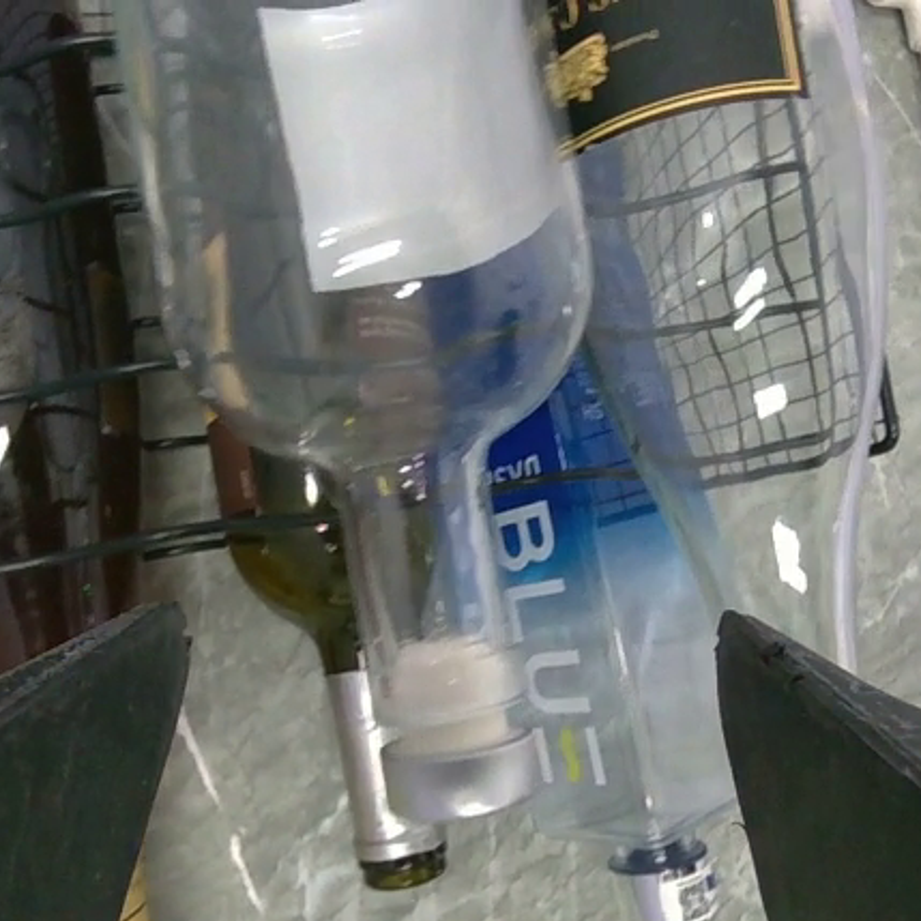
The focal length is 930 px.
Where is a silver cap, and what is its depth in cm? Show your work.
Pixel: (454, 784)
Endpoints: (386, 784), (540, 771)
Size in the image = sqrt((540 - 386)^2 + (784 - 771)^2) = 155 px
True size: about 3.1 cm
Distance = focal length * true size / size in the image = 930 * 3.1 / 155 = 18.6 cm
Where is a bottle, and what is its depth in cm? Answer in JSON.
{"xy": [290, 559], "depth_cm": 27.6}
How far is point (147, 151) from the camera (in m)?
0.18
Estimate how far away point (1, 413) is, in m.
0.24
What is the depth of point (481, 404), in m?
0.19
